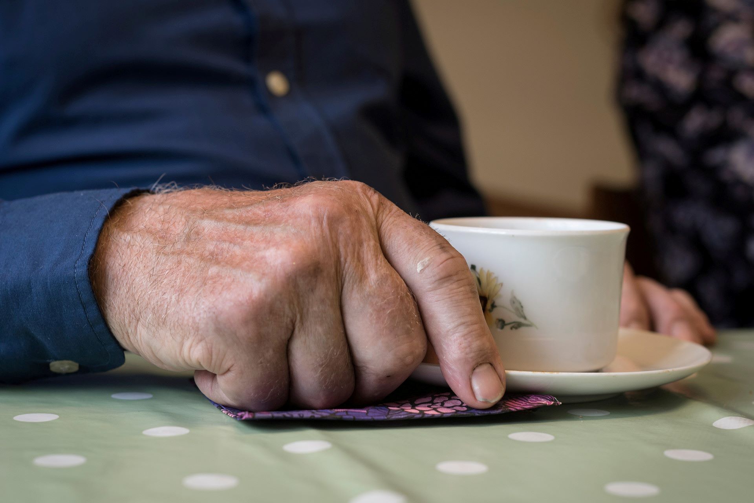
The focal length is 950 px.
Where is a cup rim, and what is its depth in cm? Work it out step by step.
Pixel: (568, 232)
Edge pixels: (429, 223), (630, 228)
Span in the image = √((630 − 429)² + (228 − 223)²) = 201 px
Actual span ≈ 9.0 cm
Distance = focal length × actual span / span in the image = 950 × 9.0 / 201 = 42.5 cm
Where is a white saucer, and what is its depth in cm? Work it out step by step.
Pixel: (610, 380)
Edge pixels: (413, 378), (709, 357)
Span in the image = √((709 − 413)² + (378 − 357)²) = 297 px
Actual span ≈ 12.0 cm
Distance = focal length × actual span / span in the image = 950 × 12.0 / 297 = 38.4 cm
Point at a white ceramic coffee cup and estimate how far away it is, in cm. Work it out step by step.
Pixel: (546, 287)
Edge pixels: (454, 218), (615, 351)
Span in the image = √((615 − 454)² + (351 − 218)²) = 209 px
Actual span ≈ 8.9 cm
Distance = focal length × actual span / span in the image = 950 × 8.9 / 209 = 40.5 cm
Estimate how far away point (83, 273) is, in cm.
37.3
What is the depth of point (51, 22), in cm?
54.8
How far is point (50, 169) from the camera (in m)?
0.566
